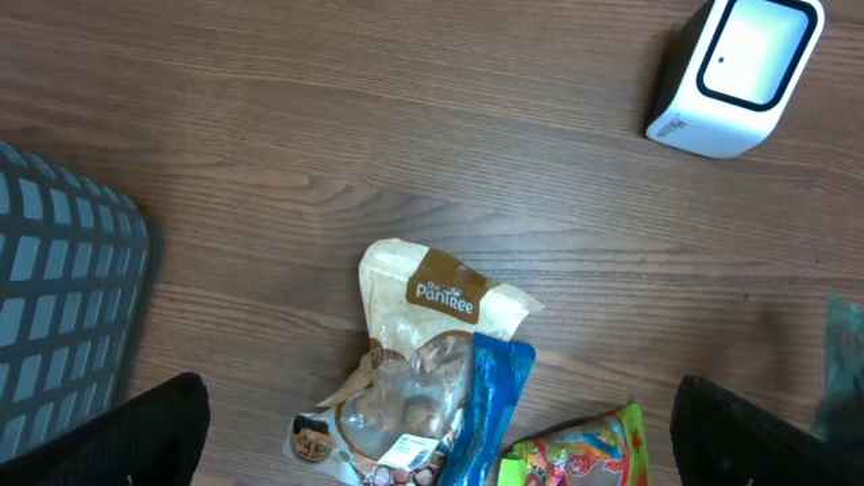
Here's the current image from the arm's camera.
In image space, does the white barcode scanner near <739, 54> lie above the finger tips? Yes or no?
yes
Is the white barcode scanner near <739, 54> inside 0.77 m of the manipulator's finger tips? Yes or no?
yes
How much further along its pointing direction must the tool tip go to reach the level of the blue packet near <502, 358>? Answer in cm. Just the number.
22.6
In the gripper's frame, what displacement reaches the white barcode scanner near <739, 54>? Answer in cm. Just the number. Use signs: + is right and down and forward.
(24.9, -5.6, 31.6)
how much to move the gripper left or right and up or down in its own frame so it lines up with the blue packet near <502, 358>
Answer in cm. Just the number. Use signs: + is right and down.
(6.0, 18.2)
